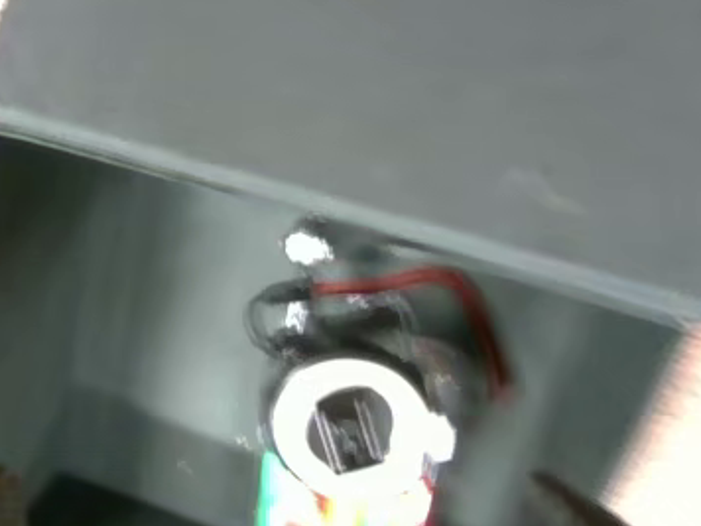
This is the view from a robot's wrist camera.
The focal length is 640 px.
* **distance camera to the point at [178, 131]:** 6.0 inches.
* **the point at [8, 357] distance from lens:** 8.4 inches.
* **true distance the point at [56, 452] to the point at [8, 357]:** 3.1 inches.
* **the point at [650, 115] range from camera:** 6.2 inches.
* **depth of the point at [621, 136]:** 6.2 inches.
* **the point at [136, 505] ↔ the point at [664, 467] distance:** 8.6 inches.
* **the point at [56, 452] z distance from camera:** 10.7 inches.
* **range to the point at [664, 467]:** 10.1 inches.
